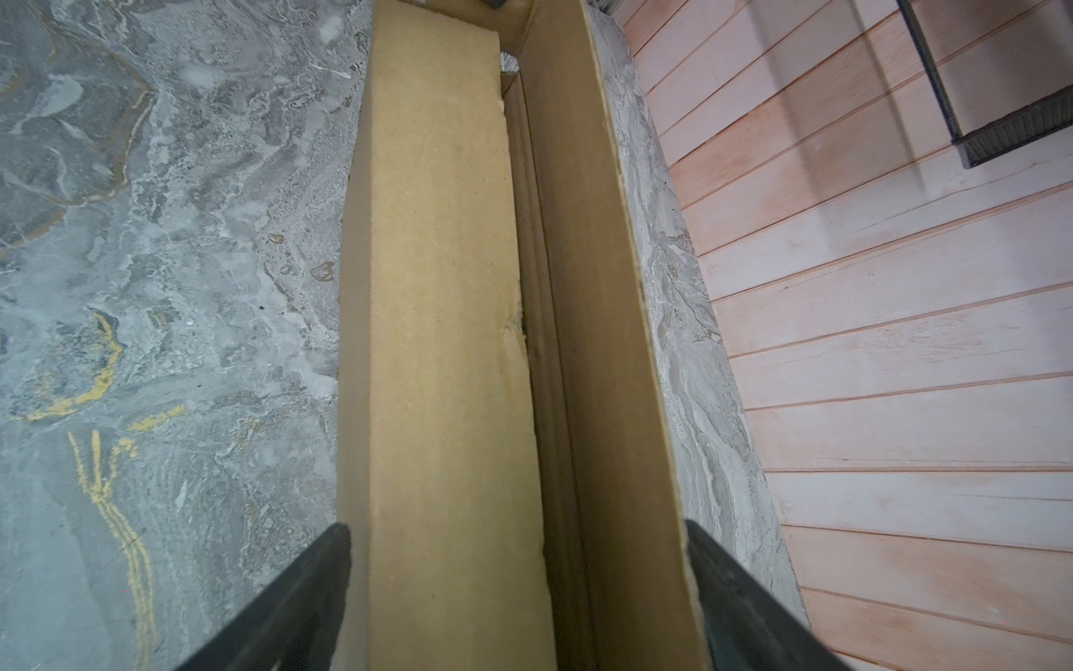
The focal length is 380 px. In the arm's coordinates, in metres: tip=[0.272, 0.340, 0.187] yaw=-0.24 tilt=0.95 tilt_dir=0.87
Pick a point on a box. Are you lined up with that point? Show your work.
Box: pixel (508, 487)
Where the gripper would land if lowered vertically: (488, 538)
Gap right in the picture ≈ 0.006 m
Gap up in the picture ≈ 0.012 m
Picture right, in the arm's axes = (cos(yaw), sin(yaw)) = (cos(-0.24), sin(-0.24)) = (0.971, -0.238)
Picture up, in the arm's axes = (-sin(yaw), cos(yaw)) = (0.238, 0.971)
Move = gap right × picture right + gap up × picture up = 0.006 × (0.971, -0.238) + 0.012 × (0.238, 0.971) = (0.009, 0.010) m
Goal = tip + move = (0.272, 0.340) + (0.009, 0.010) = (0.281, 0.350) m
Length of the move = √(0.009² + 0.010²) = 0.013 m
Lined up (within 0.02 m)? 0.013 < 0.02, so yes
